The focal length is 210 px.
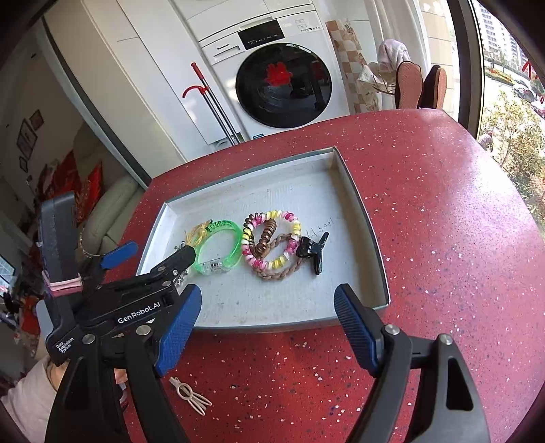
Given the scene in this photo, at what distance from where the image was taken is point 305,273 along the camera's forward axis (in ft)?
0.652

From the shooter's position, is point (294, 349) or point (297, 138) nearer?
point (294, 349)

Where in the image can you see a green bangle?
(218,245)

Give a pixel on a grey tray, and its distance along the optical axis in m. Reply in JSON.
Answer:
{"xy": [361, 218], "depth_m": 0.188}

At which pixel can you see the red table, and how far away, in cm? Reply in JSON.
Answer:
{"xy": [442, 238], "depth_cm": 16.0}

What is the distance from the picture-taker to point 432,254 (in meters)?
0.158

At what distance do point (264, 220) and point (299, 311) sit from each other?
108 mm

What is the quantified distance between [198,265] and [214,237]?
0.048 m

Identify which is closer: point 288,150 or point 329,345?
point 329,345

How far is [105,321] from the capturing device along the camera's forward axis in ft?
0.322

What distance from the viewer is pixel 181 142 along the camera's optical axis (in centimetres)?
92.9

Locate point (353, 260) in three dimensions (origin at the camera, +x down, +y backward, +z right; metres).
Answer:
(0.026, -0.188, 0.083)

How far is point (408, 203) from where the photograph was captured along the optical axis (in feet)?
0.657

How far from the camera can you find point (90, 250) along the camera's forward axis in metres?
0.808

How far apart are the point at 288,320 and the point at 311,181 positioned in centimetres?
18.1

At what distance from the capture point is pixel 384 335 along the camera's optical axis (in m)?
0.067

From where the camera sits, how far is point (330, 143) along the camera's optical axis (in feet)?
1.035

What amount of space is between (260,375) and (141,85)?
107.0 cm

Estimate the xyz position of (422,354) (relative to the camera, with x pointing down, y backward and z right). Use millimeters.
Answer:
(48, -54, 61)

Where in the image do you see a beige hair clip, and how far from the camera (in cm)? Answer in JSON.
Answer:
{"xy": [189, 395], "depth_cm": 15.7}

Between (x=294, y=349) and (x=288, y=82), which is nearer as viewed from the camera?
(x=294, y=349)
